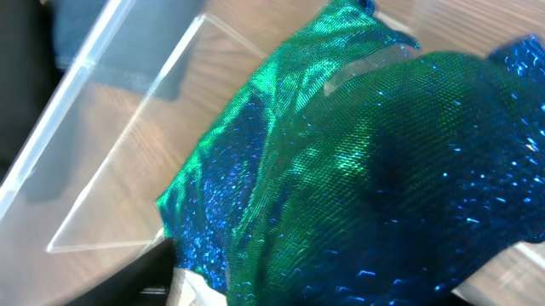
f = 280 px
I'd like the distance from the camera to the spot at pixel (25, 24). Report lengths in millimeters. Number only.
295
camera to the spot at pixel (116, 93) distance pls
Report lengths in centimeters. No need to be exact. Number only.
33
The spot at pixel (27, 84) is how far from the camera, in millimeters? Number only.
302
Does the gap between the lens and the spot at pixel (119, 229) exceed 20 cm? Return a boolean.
true
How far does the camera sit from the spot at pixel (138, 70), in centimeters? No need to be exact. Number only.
26
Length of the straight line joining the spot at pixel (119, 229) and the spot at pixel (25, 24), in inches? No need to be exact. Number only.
10
